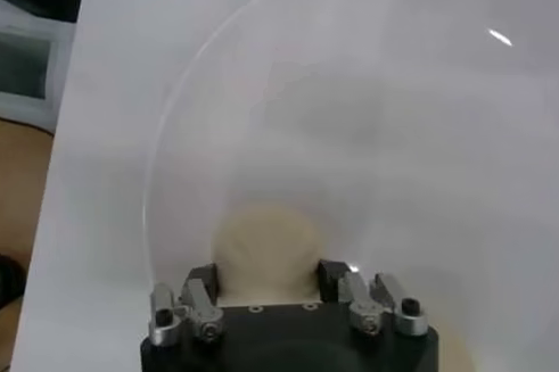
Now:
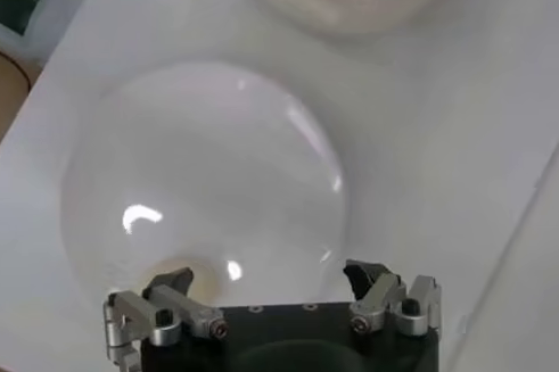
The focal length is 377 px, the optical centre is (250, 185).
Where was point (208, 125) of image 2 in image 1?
[354, 78]
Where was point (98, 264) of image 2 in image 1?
hidden
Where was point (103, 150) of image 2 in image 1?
[197, 178]
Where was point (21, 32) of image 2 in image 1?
[42, 96]
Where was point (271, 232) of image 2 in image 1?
[520, 224]
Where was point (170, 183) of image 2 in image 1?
[321, 197]
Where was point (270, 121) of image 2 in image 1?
[456, 34]
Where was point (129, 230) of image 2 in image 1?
hidden
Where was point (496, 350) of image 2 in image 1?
out of view
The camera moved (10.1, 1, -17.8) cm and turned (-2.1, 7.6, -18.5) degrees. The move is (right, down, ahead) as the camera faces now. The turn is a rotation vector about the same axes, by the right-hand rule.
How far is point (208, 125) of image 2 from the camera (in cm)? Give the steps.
Match in image 1: (354, 78)
Lens distortion: small
Without the rotation = (354, 78) rotated by (2.1, -7.6, 18.5) degrees = (333, 97)
Disparity in x = 333 − 208 = 125 px
Pixels from centre = 333 − 250 = 83 px
Depth = (focal length × move right − pixels from centre × move ahead) ÷ disparity = (377 × 10.1 − 83 × (-17.8)) ÷ 125 = (3807.7 − (-1477.4)) ÷ 125 = 5285.1 ÷ 125 = 42.3 cm
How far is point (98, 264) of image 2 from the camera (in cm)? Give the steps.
Match in image 1: hidden, so can't triangulate
Depth by eye ≈ 41.4 cm
